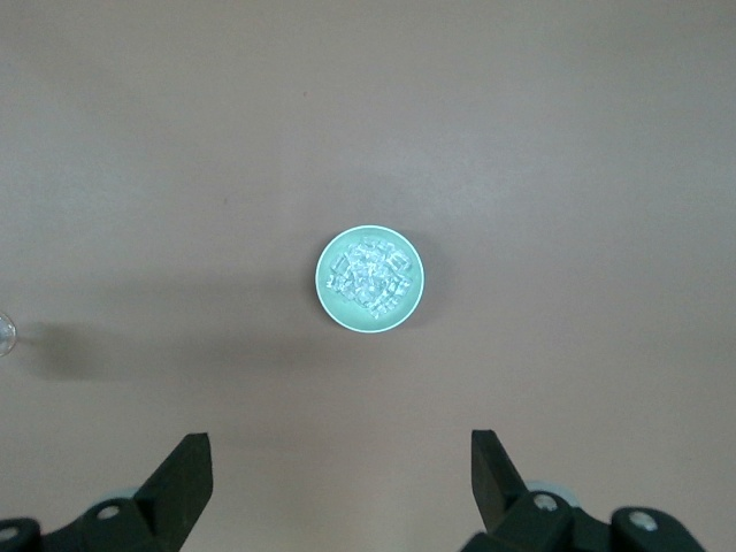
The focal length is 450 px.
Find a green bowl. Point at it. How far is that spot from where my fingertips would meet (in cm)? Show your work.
Where the fingertips would meet: at (341, 439), depth ≈ 16.4 cm
Green bowl: at (349, 313), depth ≈ 58.1 cm
Ahead = object depth - fingertip depth = 58.1 - 16.4 = 41.7 cm
Right of the fingertips ≈ -1.7 cm
Down from the fingertips ≈ -1.3 cm
Straight-line distance = √(ahead² + right² + down²) = √(41.7² + (-1.7)² + (-1.3)²) = 41.8 cm
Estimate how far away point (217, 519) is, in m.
0.65
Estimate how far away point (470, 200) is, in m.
0.59
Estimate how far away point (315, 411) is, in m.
0.63
